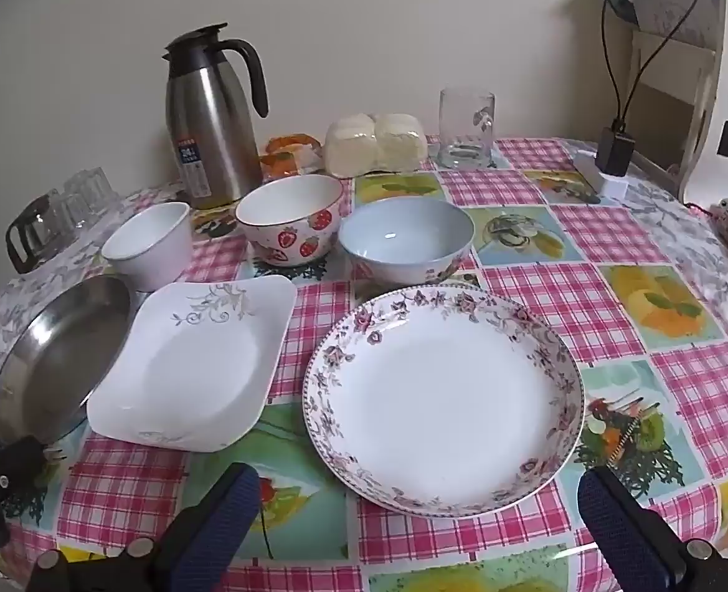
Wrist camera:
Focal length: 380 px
(1) depth from camera for point (x=144, y=97)
Solution: The depth is 24 in.
(2) depth from camera for point (x=106, y=328)
Solution: The depth is 14 in.
(3) depth from camera for point (x=273, y=425)
Solution: The depth is 10 in.
